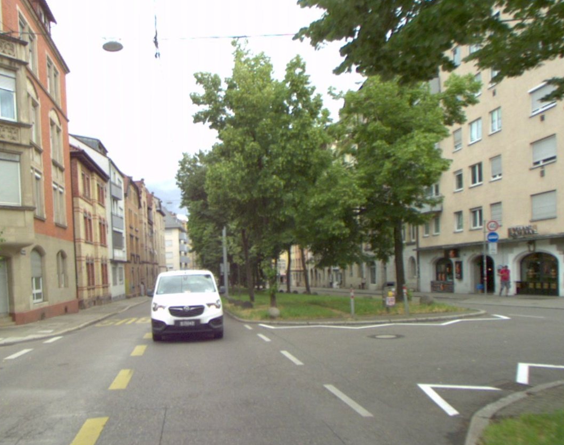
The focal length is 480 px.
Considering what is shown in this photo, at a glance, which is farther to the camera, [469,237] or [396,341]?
[469,237]

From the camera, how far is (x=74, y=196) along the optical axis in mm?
29393

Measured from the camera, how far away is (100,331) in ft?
51.6

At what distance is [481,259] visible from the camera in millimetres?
35506

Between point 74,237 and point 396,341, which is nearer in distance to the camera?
point 396,341

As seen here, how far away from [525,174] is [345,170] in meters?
17.2

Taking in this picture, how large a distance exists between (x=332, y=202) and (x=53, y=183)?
13.9 metres

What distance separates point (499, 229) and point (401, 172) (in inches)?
549

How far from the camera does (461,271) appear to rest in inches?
1439

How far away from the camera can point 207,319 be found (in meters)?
13.5

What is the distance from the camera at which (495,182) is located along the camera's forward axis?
33.2 metres

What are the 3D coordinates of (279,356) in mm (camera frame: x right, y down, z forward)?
(-99, 2146, 7725)

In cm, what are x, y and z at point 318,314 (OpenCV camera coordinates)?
(91, 274, 1459)

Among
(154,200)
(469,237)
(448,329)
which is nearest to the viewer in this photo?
(448,329)

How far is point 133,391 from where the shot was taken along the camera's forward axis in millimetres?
6744

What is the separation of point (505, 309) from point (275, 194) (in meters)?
8.07

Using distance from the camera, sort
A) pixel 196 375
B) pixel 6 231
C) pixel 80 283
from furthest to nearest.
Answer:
1. pixel 80 283
2. pixel 6 231
3. pixel 196 375

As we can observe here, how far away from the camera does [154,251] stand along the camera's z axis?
2900 inches

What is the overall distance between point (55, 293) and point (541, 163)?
25817 millimetres

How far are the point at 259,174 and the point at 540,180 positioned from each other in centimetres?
1752

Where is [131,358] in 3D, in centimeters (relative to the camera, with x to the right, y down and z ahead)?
(-320, 284, 951)

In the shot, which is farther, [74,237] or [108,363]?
[74,237]

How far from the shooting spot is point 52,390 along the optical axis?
6876 millimetres
